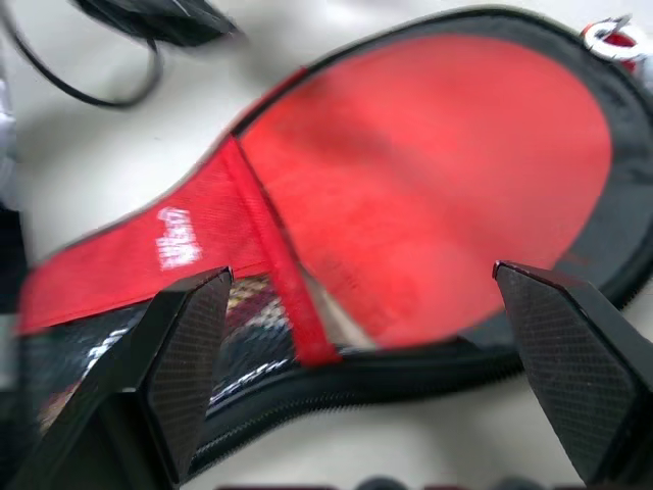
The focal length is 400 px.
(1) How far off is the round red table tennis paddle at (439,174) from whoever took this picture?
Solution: ~17.5 centimeters
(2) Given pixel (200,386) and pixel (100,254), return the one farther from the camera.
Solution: pixel (100,254)
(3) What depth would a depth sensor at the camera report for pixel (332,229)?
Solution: ~17.5 centimeters
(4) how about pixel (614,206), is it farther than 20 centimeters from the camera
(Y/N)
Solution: N
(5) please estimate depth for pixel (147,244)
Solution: ~19.2 centimeters
